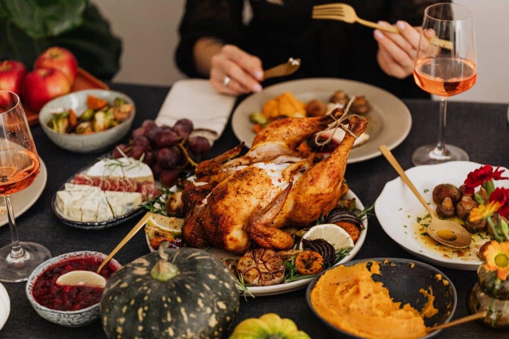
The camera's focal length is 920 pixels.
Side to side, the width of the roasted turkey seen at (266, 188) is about 156 millimetres.
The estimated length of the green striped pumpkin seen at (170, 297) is 162 millimetres.
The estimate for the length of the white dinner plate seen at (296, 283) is 280 millimetres.
